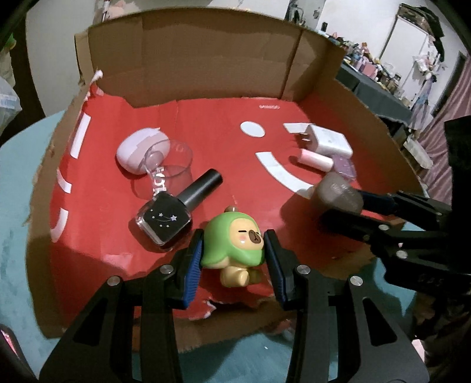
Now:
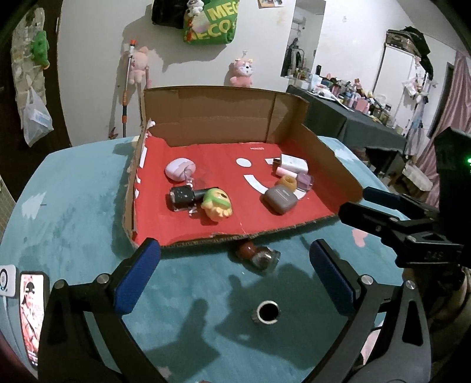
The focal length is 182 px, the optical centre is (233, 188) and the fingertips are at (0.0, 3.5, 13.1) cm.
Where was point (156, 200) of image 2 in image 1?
[100, 225]
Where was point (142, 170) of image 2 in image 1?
[75, 163]
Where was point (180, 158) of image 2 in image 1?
[145, 130]
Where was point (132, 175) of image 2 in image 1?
[41, 187]
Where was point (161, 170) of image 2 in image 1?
[110, 156]
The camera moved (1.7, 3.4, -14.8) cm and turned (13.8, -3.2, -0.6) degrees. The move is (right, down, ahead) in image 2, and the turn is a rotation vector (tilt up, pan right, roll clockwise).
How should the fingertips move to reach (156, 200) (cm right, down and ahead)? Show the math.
In image 1: (100, 225)
Lens distortion: large, but it has little effect on this depth
With the camera's turn undone = (100, 225) rotated by (-13.8, 3.2, 0.6) degrees = (105, 270)
Shift in y = 270 - 200 = 70 px
Pixels from centre = 270 - 188 = 82 px
Depth = (focal length · move down - pixels from centre · move ahead) / shift = (182 · 3.4 - 82 · (-14.8)) / 70 = (618.8 - (-1213.6)) / 70 = 1832.4 / 70 = 26.2 cm
Right of the camera ≈ -11.9 cm
Down from the camera ≈ 1.9 cm
Offset = (right, down, depth) - fingertips = (-11.9, 1.9, 26.2) - (0.0, 3.5, 13.1) = (-11.9, -1.6, 13.1) cm
Between the fingers? no
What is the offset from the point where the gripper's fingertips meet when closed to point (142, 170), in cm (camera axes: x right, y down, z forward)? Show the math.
In image 1: (75, 163)
Lens distortion: too large to triangulate
Estimated depth ≈ 27.1 cm
Right of the camera ≈ -15.1 cm
Down from the camera ≈ -2.9 cm
Offset = (right, down, depth) - fingertips = (-15.1, -2.9, 27.1) - (0.0, 3.5, 13.1) = (-15.1, -6.4, 14.0) cm
Between the fingers? no
